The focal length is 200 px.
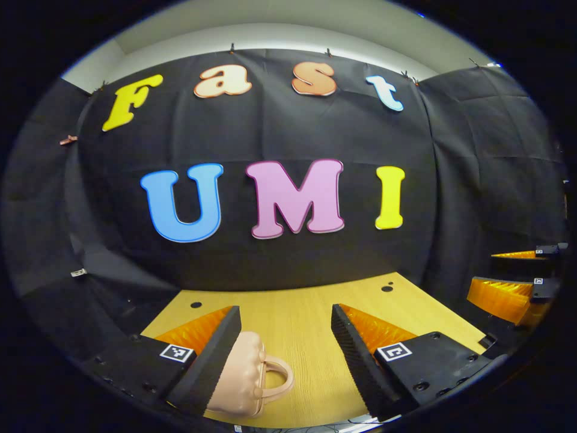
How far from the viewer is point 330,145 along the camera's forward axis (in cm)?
50.9

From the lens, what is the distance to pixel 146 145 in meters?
0.44

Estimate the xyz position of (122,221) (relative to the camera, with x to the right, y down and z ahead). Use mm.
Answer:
(-581, 16, 486)

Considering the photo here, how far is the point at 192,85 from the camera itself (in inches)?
16.49

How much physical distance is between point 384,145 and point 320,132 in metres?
0.23

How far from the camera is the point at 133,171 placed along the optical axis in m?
0.46

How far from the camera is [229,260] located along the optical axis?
1.804 feet

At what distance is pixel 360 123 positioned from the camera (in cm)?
51.0

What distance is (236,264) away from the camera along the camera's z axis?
0.56 meters

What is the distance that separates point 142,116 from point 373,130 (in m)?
0.78

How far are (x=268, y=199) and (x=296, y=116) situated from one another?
283mm

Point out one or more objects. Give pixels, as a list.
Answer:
- yellow wooden table [309, 343]
- small pink suitcase [241, 379]

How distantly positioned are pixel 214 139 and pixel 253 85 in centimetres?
22.6

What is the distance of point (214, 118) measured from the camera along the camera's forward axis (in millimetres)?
452

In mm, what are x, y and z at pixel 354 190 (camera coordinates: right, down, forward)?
(195, -89, 543)
